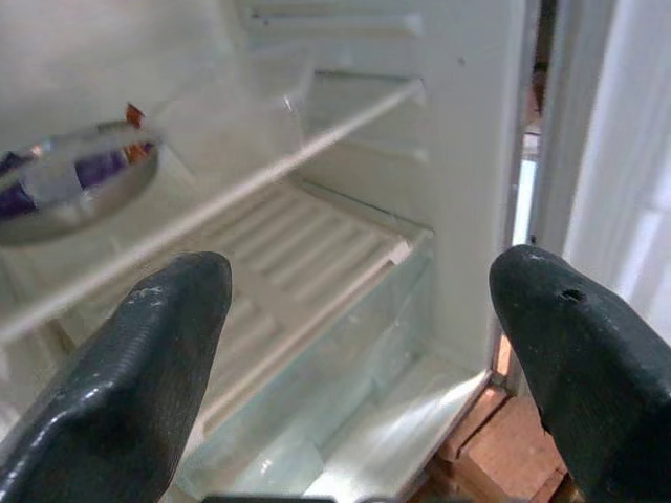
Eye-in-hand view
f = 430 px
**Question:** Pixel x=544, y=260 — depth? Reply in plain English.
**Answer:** Depth: 8.9 centimetres.

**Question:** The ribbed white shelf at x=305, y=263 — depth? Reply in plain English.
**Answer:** Depth: 46.6 centimetres.

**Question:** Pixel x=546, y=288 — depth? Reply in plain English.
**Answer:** Depth: 7.9 centimetres.

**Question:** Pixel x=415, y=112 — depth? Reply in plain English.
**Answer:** Depth: 41.6 centimetres.

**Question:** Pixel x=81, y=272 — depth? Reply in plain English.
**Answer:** Depth: 25.9 centimetres.

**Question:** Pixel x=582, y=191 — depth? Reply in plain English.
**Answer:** Depth: 34.8 centimetres.

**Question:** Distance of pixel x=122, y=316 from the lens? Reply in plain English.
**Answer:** Maybe 6.7 centimetres.

